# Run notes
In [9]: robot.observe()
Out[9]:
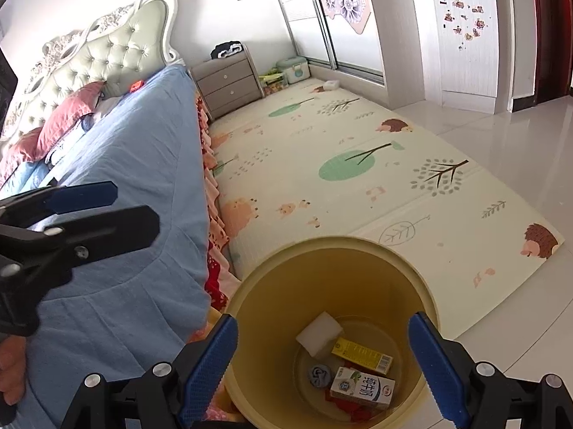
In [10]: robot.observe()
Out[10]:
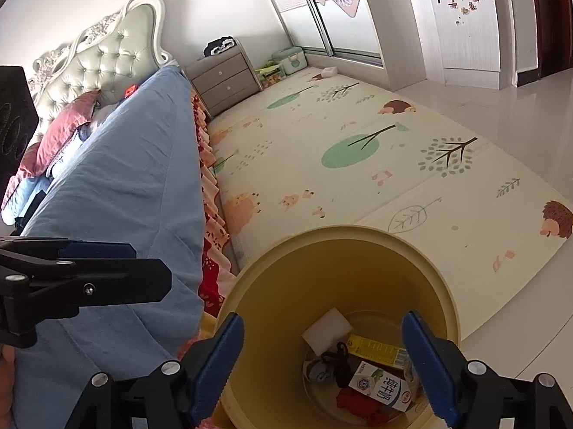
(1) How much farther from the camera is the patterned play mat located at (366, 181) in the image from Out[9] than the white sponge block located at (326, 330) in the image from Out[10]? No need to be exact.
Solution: 39 cm
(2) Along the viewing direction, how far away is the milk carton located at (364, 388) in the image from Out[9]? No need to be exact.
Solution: 44 cm
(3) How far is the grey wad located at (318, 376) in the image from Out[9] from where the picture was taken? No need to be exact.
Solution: 49 cm
